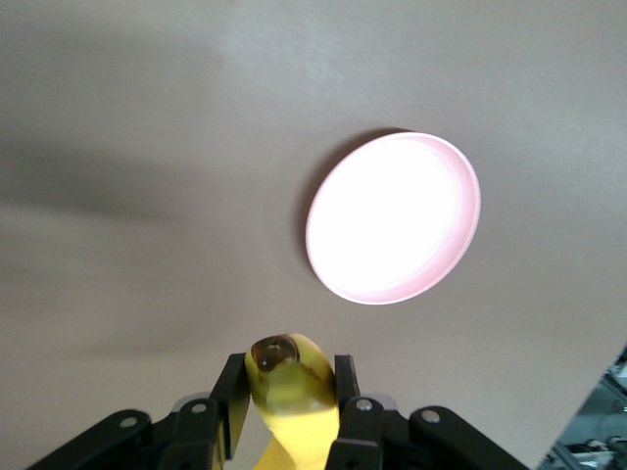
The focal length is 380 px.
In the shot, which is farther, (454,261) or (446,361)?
(446,361)

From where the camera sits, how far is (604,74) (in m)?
0.41

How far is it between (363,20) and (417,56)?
6.2 cm

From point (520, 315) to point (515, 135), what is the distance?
273mm

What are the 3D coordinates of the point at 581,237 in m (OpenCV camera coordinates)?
(0.361, 0.001, 0.511)

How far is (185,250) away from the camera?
0.37m

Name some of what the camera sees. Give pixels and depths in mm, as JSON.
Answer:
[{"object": "banana", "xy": [291, 392], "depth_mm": 142}, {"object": "pink plate", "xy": [394, 218], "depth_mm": 412}]

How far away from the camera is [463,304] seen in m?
0.51

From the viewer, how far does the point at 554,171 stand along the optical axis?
45.2 centimetres

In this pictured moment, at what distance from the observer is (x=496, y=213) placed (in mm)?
456

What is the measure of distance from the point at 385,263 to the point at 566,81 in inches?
10.90

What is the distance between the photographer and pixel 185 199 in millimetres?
351

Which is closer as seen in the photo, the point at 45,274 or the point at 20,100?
the point at 20,100

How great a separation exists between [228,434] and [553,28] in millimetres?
456

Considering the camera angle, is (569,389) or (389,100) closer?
(389,100)

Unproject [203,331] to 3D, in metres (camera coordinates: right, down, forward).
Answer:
(-0.124, 0.104, 0.416)

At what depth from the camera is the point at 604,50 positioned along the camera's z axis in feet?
1.31

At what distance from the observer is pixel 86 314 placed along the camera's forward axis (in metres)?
0.37
